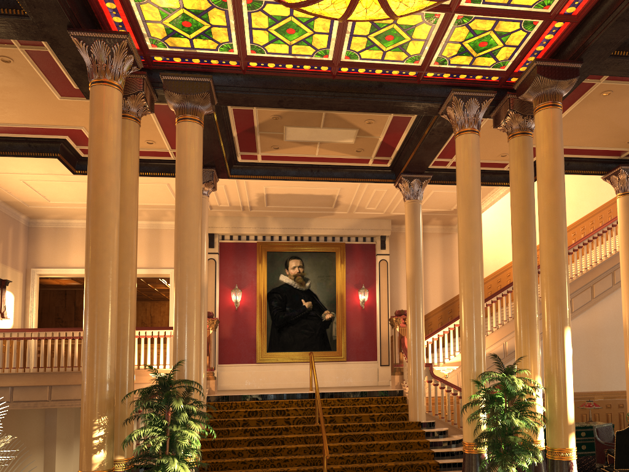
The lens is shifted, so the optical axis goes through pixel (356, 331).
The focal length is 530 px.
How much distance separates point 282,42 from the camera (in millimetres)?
6856

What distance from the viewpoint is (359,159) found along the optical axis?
10.8 m

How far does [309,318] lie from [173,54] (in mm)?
8958

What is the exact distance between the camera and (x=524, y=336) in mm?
7618

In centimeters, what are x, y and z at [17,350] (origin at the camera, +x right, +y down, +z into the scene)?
(-887, 49, 1398)

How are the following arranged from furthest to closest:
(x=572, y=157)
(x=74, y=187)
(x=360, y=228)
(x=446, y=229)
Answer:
(x=446, y=229) > (x=360, y=228) > (x=74, y=187) > (x=572, y=157)

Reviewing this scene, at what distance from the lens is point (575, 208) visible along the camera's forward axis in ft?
55.9

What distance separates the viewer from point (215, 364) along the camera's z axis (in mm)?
14724

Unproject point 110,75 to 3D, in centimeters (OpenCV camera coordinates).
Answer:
(-291, -297, 621)

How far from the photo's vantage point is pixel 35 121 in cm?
886

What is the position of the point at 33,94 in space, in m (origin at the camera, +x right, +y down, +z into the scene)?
(-4.89, -3.55, 8.00)

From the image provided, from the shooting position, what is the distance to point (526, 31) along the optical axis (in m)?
6.75

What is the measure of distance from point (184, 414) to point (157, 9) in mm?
4686

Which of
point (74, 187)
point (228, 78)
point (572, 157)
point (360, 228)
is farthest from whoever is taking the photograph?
point (360, 228)

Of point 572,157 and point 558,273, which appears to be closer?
point 558,273

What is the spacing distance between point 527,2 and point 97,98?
511 cm

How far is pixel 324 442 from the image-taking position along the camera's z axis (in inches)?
336

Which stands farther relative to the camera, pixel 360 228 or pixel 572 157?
pixel 360 228

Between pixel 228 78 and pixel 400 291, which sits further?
pixel 400 291

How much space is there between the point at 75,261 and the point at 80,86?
338 inches

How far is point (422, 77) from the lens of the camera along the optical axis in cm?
770

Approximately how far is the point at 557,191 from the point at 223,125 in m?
5.53

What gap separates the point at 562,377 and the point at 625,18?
13.9 ft
